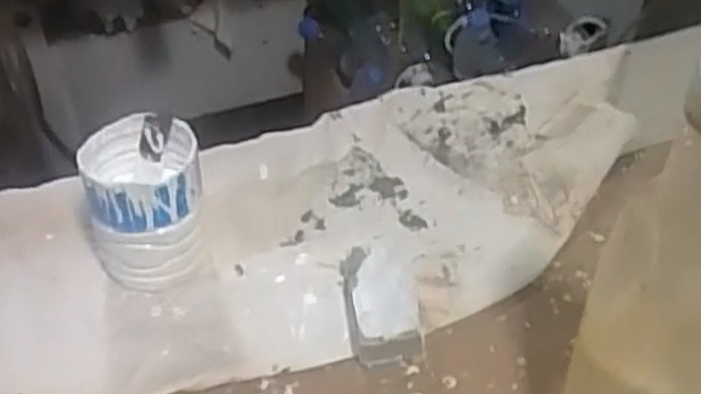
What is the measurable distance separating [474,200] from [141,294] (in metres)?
0.216

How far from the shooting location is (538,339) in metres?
0.488

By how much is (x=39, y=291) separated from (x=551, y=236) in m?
0.307

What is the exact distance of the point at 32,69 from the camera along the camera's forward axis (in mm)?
1477

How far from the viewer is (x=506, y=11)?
1.360 metres

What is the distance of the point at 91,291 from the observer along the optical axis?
515mm

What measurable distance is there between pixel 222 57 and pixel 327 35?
22.1 cm

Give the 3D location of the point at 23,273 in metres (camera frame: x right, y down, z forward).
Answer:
(-0.195, 0.045, 0.520)

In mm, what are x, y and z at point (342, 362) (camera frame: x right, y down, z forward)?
(-4, 92, 478)

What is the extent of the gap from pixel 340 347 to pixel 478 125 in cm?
21.4

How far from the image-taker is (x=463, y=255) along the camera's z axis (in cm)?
52.8

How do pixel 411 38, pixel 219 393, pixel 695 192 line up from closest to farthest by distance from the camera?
pixel 695 192
pixel 219 393
pixel 411 38

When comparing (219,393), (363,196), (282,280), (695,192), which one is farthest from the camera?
(363,196)

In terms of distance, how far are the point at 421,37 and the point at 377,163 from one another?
0.772 m

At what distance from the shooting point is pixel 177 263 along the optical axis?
19.93 inches

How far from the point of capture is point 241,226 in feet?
1.827

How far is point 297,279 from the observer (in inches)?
20.62

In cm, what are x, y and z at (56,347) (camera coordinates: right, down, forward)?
(-15.8, 8.1, 47.0)

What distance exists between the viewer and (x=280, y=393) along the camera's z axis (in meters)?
0.464

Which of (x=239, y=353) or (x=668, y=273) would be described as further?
(x=239, y=353)

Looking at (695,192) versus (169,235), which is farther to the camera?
(169,235)

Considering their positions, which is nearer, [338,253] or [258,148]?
[338,253]

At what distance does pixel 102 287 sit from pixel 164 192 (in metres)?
0.092
